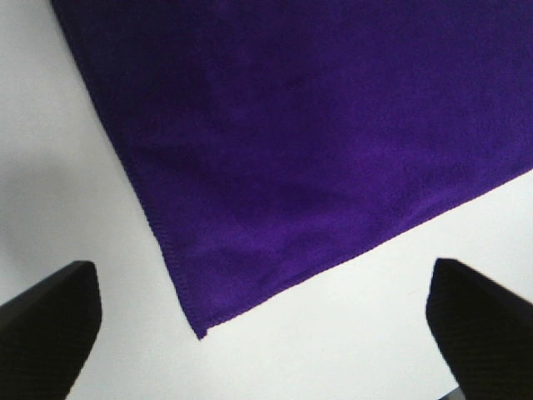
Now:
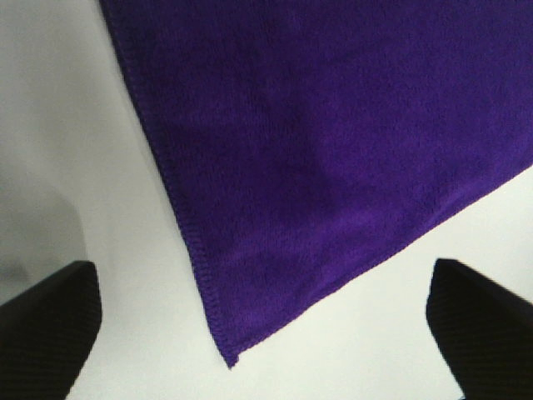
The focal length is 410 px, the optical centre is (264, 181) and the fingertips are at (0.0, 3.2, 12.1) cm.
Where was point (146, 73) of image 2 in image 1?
[114, 108]
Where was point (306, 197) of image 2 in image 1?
[264, 203]
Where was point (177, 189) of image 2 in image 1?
[145, 196]
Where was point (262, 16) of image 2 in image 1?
[213, 54]
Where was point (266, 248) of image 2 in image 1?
[228, 244]
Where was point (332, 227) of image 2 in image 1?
[293, 227]
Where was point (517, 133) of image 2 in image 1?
[506, 140]
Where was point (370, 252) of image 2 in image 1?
[334, 250]
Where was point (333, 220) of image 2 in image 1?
[293, 222]
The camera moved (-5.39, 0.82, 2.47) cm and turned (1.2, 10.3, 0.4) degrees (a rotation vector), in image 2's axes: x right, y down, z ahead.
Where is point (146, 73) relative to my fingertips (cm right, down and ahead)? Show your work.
Match in image 1: (114, 108)
Lens distortion: small
Corrected for the turn = (114, 108) rotated by (-1.2, -10.3, -0.4) degrees = (24, 112)
Shift in x = 24 - 146 = -122 px
Pixels from centre = 24 - 264 = -240 px
Depth = (focal length * move right - pixels from centre * move ahead) / shift = (410 * (-5.39) - (-240) * 2.47) / (-122) = (-2209.9 - (-592.8)) / (-122) = -1617.1 / (-122) = 13.3 cm
Right of the camera = (x - centre x) * depth / focal length = (146 - 264) * 13.3 / 410 = -3.8 cm
Down from the camera = (y - centre y) * depth / focal length = (73 - 181) * 13.3 / 410 = -3.5 cm
From the fingertips = (right, down, depth) - fingertips = (-3.8, -3.5, 13.3) - (0.0, 3.2, 12.1) = (-3.8, -6.7, 1.2) cm
Between the fingers? no
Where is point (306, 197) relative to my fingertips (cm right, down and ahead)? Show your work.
Match in image 1: (264, 203)
Lens distortion: small
Corrected for the turn = (264, 203) rotated by (-1.2, -10.3, -0.4) degrees = (190, 212)
Shift in x = 190 - 306 = -116 px
Pixels from centre = 190 - 264 = -74 px
Depth = (focal length * move right - pixels from centre * move ahead) / shift = (410 * (-5.39) - (-74) * 2.47) / (-116) = (-2209.9 - (-182.78)) / (-116) = -2027.12 / (-116) = 17.5 cm
Right of the camera = (x - centre x) * depth / focal length = (306 - 264) * 17.5 / 410 = 1.8 cm
Down from the camera = (y - centre y) * depth / focal length = (197 - 181) * 17.5 / 410 = 0.7 cm
From the fingertips = (right, down, depth) - fingertips = (1.8, 0.7, 17.5) - (0.0, 3.2, 12.1) = (1.8, -2.5, 5.4) cm
Between the fingers? no
